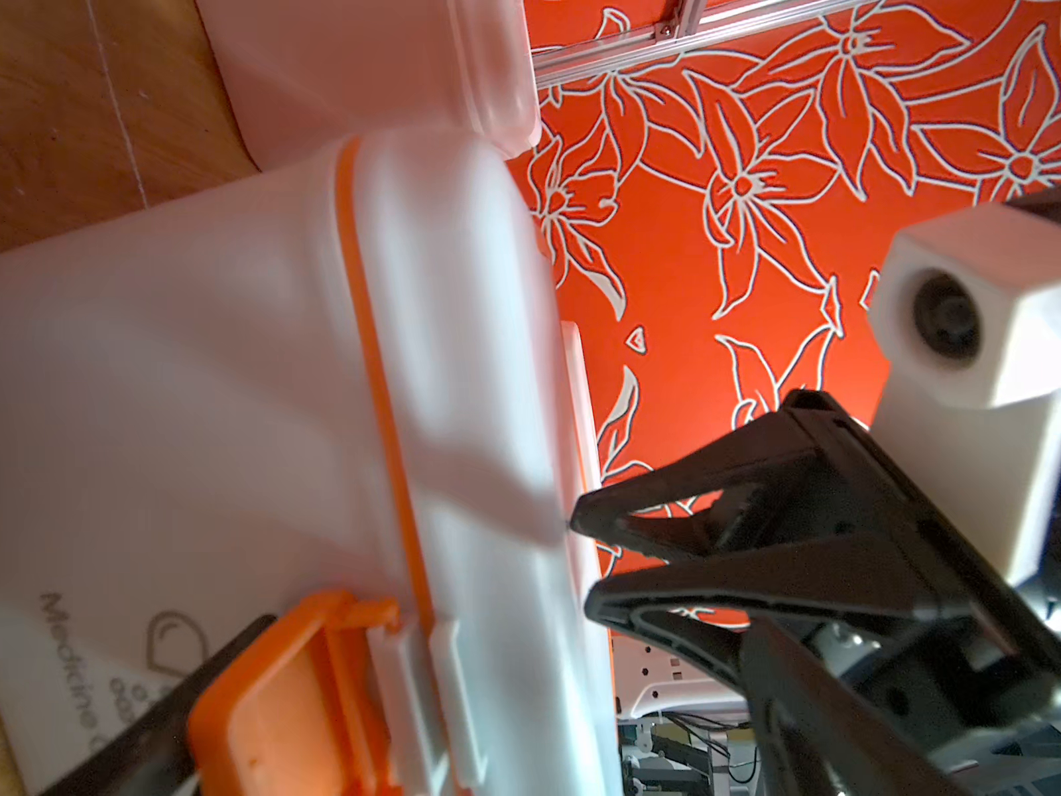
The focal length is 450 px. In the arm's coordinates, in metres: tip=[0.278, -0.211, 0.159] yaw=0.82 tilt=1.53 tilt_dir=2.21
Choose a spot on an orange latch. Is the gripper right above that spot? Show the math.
Orange latch: pixel (288, 689)
Where the gripper would land: (104, 690)
Gap right in the picture ~ -0.023 m (as if seen from straight overhead; perspective puts the point's pixel right of the landing spot)
Gap up in the picture ~ -0.015 m
Picture right, in the arm's axes = (cos(yaw), sin(yaw)) = (cos(0.82), sin(0.82)) = (0.682, 0.731)
Picture up, in the arm's axes = (-sin(yaw), cos(yaw)) = (-0.731, 0.682)
Move = gap right * picture right + gap up * picture up = -0.023 * (0.682, 0.731) + (-0.015) * (-0.731, 0.682) = (-0.005, -0.027) m
New position = tip + move = (0.278, -0.211) + (-0.005, -0.027) = (0.273, -0.238) m
Length of the move = sqrt((-0.005)**2 + (-0.027)**2) = 0.027 m
Lined up (within 0.02 m)? 0.027 >= 0.02, so no
